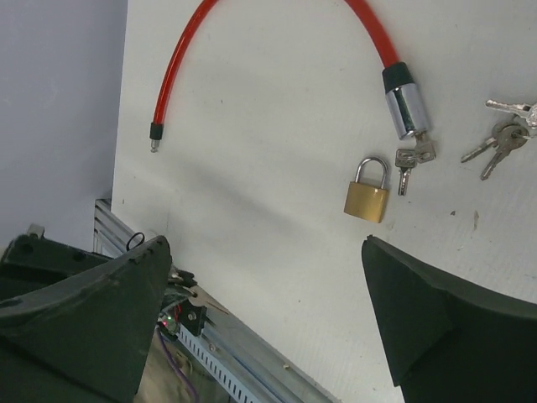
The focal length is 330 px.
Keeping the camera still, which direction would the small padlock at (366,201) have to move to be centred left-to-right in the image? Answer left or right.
Left.
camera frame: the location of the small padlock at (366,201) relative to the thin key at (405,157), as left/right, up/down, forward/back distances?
Left by 1.2 inches; down by 1.5 inches; forward by 0.7 inches.
